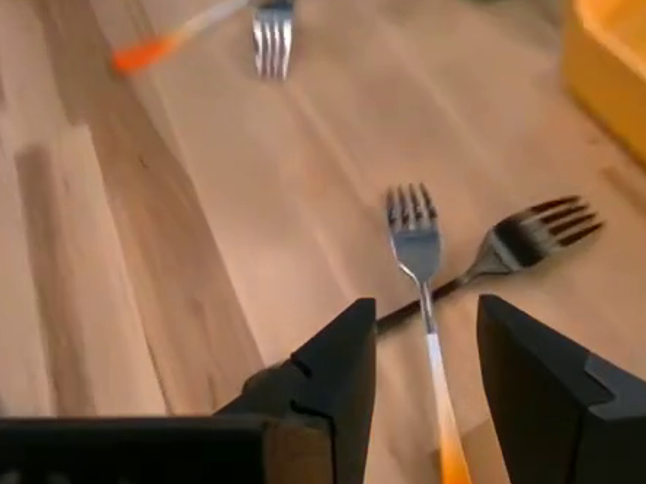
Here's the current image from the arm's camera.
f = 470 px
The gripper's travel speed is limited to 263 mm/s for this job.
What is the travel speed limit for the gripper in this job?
263 mm/s
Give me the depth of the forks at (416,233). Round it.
21 centimetres
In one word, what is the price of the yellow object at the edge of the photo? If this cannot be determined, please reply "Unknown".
Unknown
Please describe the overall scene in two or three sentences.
The photo looks down on a wooden surface with visible grain, on which several utensils are scattered. Near the centre, a fork with a white and orange handle crosses a darker fork, between two black gripper fingers. Another fork and a slender orange-ended item appear near the top, and part of a yellow object is visible at the upper right.
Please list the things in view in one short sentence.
Several forks, a slender white item with an orange end, part of a yellow object and black gripper fingers are visible on or above a wooden surface.
